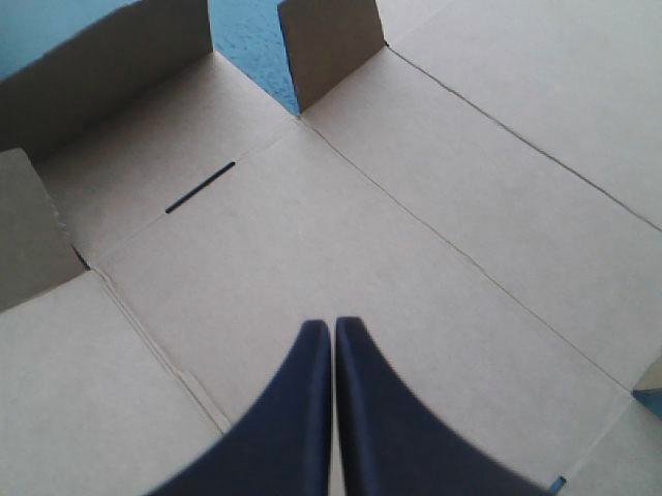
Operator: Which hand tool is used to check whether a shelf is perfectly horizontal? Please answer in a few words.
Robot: A spirit level
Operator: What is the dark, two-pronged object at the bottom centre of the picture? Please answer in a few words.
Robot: The gripper's fingers
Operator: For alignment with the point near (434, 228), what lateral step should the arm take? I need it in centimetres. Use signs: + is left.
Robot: -7.3
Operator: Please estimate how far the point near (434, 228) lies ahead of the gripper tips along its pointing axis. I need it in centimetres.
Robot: 21.7
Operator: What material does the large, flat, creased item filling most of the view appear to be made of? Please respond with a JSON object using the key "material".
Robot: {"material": "cardboard"}
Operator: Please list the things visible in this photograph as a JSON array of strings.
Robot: ["unfolded cardboard box", "gripper fingers", "blue surface"]
